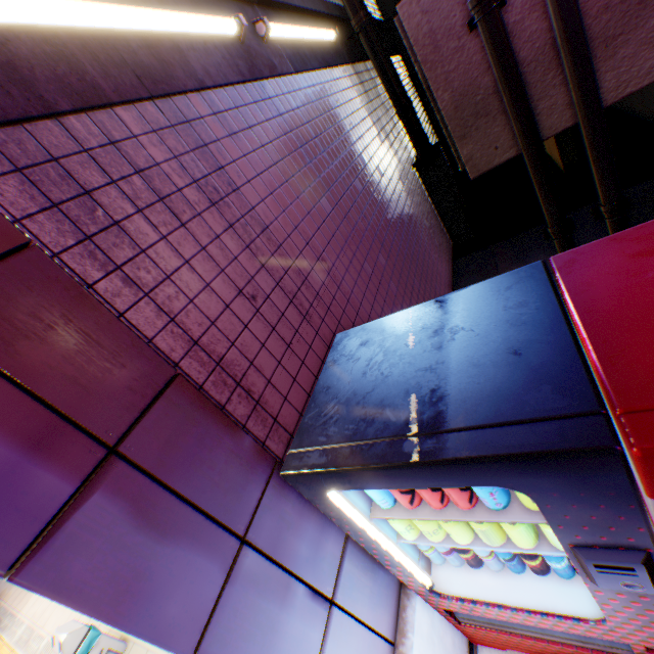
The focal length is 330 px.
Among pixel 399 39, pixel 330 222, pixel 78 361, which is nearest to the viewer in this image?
pixel 78 361

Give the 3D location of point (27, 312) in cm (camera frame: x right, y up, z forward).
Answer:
(-85, 4, 92)

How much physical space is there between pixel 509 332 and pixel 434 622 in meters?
1.84

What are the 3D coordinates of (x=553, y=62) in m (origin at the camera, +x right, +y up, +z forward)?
(2.39, 2.78, 3.45)

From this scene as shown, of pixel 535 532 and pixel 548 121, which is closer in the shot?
pixel 535 532

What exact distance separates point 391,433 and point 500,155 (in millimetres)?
4326

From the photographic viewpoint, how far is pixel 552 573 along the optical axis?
1595 millimetres

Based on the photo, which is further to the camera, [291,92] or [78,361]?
[291,92]

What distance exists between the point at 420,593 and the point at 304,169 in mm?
3004

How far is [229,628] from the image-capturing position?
3.57 ft

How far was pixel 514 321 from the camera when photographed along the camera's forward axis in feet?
3.95

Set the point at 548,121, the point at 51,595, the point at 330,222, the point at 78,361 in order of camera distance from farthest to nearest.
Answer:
1. the point at 548,121
2. the point at 330,222
3. the point at 78,361
4. the point at 51,595

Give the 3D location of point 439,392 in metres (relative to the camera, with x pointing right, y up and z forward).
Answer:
(0.40, -0.23, 1.16)

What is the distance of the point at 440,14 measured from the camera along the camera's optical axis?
11.4 feet

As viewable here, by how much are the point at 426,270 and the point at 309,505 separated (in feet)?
12.7

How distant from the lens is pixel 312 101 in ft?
10.8

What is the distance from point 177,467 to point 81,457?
0.94 ft

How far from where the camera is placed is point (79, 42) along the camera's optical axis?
4.65 feet

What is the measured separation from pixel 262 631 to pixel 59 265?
142 cm

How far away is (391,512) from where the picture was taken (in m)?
1.58

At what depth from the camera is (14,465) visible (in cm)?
81

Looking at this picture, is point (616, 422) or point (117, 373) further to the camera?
point (117, 373)

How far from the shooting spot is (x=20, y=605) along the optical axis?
607 cm
